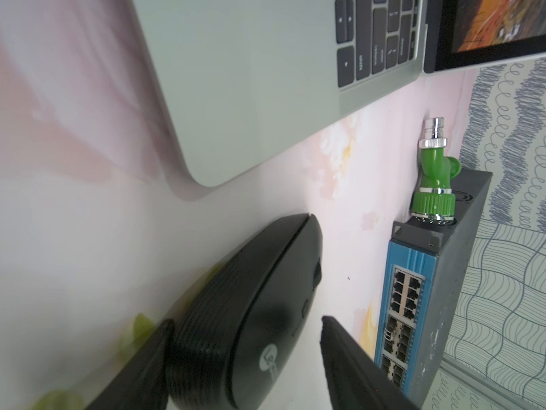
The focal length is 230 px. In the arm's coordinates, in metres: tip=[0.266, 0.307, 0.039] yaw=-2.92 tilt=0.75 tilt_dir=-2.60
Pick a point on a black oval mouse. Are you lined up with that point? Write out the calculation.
Black oval mouse: pixel (241, 301)
Going straight down, the gripper lands at: (248, 331)
Error right in the picture: about -0.008 m
Error up in the picture: about 0.019 m
Picture right, in the arm's axes = (cos(yaw), sin(yaw)) = (cos(-2.92), sin(-2.92)) = (-0.976, -0.220)
Picture up, in the arm's axes = (-sin(yaw), cos(yaw)) = (0.220, -0.976)
Move = error right * picture right + error up * picture up = -0.008 * (-0.976, -0.220) + 0.019 * (0.220, -0.976) = (0.012, -0.017) m
Target = tip + move = (0.266, 0.307) + (0.012, -0.017) = (0.278, 0.290) m
Distance to move = sqrt(0.012^2 + (-0.017)^2) = 0.021 m
Lined up (within 0.02 m)? 0.021 >= 0.02, so no
